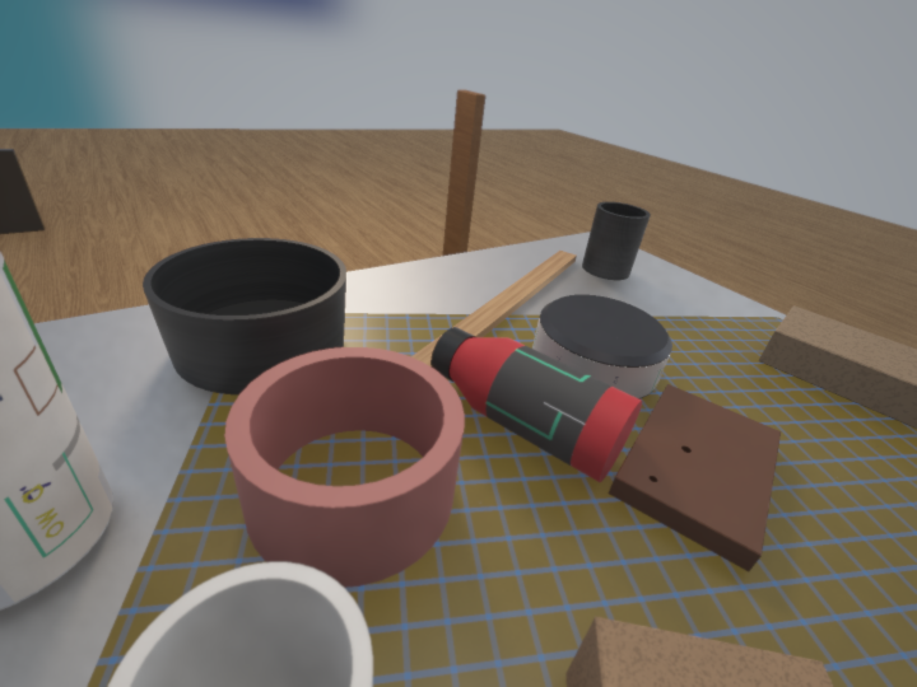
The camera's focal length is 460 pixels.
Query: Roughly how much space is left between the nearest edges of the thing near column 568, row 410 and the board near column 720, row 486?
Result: approximately 0.4 cm
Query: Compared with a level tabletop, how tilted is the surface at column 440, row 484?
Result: approximately 90°
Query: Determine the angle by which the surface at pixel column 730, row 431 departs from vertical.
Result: approximately 90°
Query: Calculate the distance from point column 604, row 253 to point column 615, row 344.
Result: approximately 18.4 cm
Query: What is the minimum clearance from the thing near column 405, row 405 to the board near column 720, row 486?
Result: approximately 7.6 cm
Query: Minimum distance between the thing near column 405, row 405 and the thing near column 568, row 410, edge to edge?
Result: approximately 2.5 cm
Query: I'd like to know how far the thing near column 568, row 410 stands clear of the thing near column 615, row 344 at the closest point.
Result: approximately 2.0 cm
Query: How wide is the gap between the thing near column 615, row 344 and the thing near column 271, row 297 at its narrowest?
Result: approximately 12.5 cm
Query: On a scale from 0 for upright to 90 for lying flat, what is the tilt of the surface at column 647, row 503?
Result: approximately 1°
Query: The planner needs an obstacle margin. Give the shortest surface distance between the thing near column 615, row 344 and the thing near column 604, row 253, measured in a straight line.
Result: approximately 11.5 cm
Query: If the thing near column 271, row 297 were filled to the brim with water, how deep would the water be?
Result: approximately 4.4 cm
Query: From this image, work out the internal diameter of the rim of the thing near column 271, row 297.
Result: approximately 10.2 cm
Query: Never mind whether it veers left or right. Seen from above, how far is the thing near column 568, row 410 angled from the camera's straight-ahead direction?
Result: approximately 56°
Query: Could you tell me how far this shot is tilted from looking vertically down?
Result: approximately 57°
